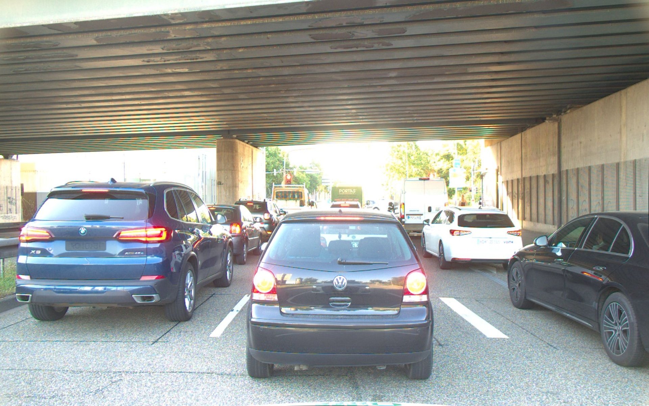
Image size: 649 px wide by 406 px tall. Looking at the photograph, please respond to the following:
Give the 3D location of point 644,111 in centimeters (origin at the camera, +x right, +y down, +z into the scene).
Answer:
(874, -234, 1518)

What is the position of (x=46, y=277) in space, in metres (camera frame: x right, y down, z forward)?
(-3.21, 0.84, 6.18)

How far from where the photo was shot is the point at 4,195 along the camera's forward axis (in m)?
40.4

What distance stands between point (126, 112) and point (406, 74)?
12251 millimetres

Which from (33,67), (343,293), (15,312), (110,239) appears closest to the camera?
(343,293)

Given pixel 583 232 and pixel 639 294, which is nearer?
pixel 639 294

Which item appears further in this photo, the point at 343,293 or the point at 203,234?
the point at 203,234

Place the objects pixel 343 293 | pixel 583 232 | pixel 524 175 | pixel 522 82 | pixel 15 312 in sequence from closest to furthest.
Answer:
pixel 343 293 < pixel 583 232 < pixel 15 312 < pixel 522 82 < pixel 524 175

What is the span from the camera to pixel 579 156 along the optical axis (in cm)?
1982

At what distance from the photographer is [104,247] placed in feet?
20.4

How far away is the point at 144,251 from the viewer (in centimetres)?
626

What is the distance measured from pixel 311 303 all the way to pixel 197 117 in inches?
821

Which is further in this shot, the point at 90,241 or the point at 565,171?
the point at 565,171

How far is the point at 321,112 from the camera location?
23061mm

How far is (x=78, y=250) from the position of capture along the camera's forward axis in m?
6.18

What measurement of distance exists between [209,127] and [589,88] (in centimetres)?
1720

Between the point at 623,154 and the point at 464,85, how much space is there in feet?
17.0

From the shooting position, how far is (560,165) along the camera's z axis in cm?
2164

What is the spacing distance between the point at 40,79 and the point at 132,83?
8.35 ft

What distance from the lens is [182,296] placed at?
22.2 feet

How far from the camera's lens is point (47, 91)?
1825cm

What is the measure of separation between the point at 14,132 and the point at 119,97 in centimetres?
1266

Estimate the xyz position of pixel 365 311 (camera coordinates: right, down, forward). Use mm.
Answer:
(283, 840, 4326)
